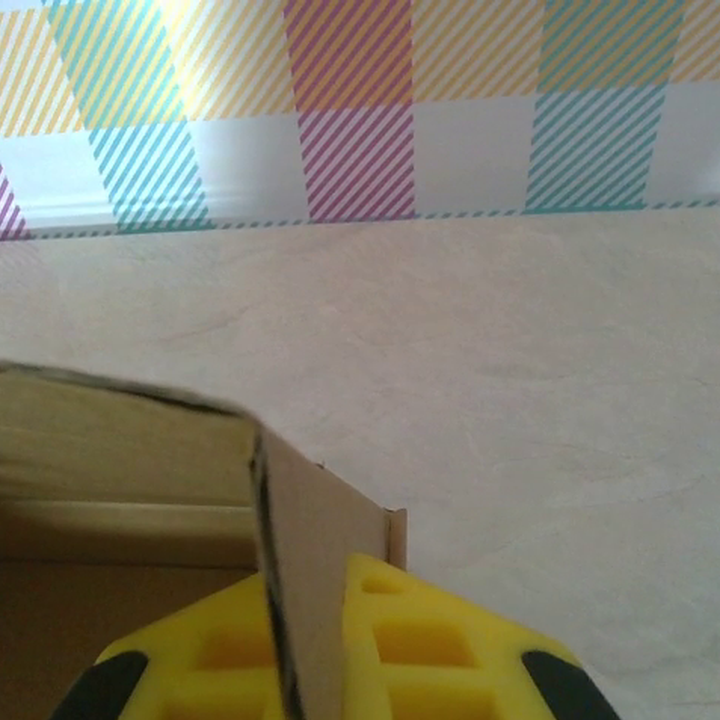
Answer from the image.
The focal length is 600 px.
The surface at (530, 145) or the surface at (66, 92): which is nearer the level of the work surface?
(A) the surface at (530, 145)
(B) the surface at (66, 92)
(A) the surface at (530, 145)
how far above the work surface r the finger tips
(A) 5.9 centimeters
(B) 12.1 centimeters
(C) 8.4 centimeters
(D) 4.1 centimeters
(B) 12.1 centimeters
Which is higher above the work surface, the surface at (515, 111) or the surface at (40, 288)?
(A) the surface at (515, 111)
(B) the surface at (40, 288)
(A) the surface at (515, 111)
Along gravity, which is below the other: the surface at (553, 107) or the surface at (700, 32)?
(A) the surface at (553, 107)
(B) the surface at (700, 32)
(A) the surface at (553, 107)
